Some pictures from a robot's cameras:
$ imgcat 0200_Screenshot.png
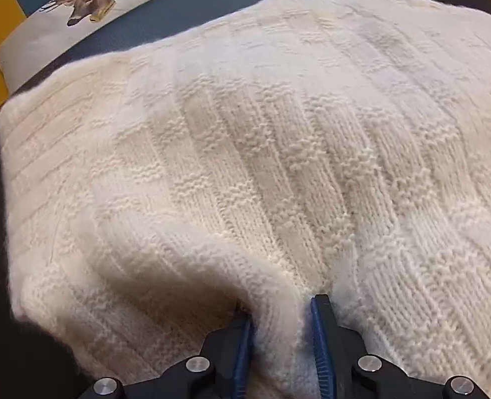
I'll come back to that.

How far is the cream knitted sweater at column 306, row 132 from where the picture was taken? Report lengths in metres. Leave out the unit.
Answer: 0.122
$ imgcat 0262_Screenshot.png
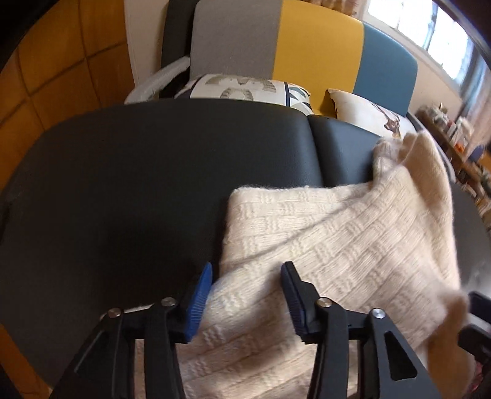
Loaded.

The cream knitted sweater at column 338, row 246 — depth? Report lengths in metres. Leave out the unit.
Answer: 0.136
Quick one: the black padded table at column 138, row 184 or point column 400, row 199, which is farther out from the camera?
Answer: black padded table at column 138, row 184
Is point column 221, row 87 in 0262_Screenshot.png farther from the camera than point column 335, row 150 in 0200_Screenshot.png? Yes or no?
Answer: yes
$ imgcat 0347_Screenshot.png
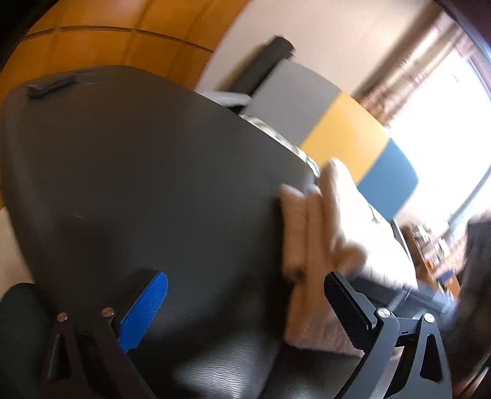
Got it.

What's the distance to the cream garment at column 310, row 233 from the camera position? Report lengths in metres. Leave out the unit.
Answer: 0.195
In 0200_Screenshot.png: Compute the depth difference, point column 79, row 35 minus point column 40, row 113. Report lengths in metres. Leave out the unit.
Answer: 0.329
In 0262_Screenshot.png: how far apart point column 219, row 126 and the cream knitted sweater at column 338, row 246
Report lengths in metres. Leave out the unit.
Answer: 0.237
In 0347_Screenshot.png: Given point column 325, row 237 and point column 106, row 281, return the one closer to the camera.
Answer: point column 106, row 281
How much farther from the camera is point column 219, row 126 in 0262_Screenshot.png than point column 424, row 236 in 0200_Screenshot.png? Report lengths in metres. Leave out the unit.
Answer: 0.169
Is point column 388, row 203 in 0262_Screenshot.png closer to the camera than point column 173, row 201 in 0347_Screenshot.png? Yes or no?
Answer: yes
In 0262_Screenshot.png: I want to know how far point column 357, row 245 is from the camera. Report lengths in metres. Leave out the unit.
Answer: 0.133
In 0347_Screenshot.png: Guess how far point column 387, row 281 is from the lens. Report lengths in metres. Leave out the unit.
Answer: 0.128
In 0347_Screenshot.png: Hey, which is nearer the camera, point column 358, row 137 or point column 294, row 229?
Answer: point column 294, row 229
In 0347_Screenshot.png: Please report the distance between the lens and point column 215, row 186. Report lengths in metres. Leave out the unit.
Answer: 0.236
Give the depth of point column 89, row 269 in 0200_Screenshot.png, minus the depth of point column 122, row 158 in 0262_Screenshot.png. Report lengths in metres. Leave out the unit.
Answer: -0.104
